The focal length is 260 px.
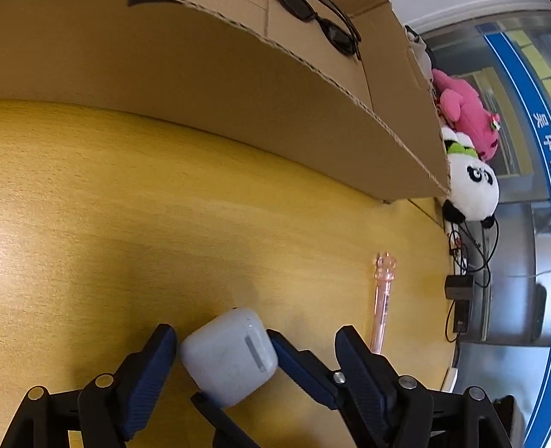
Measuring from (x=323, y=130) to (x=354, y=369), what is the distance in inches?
4.23

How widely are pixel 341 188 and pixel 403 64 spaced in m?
0.208

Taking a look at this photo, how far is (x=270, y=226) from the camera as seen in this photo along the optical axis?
164mm

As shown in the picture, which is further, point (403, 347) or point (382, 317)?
point (403, 347)

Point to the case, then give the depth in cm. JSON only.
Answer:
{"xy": [229, 355], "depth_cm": 9.8}

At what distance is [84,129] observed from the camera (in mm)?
97

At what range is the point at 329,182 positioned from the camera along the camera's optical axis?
0.212 meters

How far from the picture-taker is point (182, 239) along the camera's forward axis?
0.413 ft

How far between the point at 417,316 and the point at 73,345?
40.0cm

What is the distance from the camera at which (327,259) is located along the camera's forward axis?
198mm

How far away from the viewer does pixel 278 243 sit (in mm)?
167

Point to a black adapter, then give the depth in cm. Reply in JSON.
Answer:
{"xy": [459, 288], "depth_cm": 43.2}

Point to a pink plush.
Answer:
(466, 110)

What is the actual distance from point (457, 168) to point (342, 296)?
1.253 feet

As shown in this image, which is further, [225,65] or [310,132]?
[310,132]

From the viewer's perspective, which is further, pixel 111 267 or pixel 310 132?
pixel 310 132

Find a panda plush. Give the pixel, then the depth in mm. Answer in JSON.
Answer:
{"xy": [470, 182], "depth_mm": 376}

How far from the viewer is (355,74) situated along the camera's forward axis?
0.278 meters

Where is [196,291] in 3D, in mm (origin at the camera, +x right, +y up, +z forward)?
(-40, -34, 127)

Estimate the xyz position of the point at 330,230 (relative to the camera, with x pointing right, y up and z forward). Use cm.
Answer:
(4.3, -0.4, 20.4)

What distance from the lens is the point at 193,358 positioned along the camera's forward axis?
92 mm
